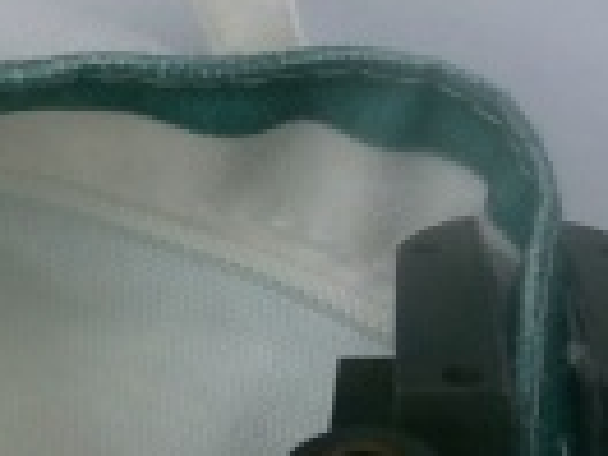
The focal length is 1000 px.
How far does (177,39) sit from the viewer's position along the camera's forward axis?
0.202 meters

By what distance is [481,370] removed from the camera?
0.265 feet

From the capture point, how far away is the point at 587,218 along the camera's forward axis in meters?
0.167

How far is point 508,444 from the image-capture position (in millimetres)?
79

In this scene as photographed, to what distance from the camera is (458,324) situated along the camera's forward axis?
8.8 cm

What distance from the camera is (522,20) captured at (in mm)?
188
